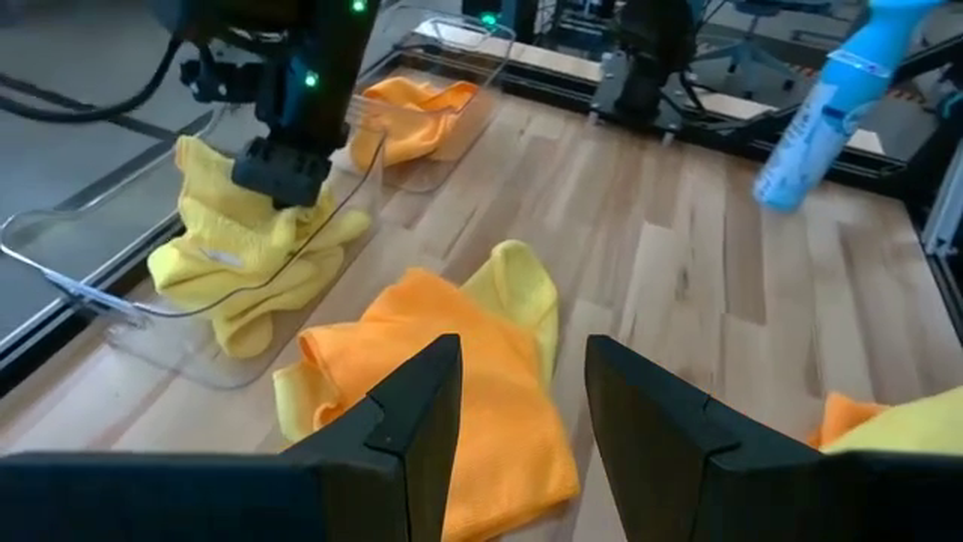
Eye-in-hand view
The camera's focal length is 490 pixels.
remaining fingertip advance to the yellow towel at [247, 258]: 24.1 centimetres
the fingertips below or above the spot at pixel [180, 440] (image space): above
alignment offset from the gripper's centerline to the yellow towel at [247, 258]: 18.5 centimetres to the left; 5.4 centimetres down
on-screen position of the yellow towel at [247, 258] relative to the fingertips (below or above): above
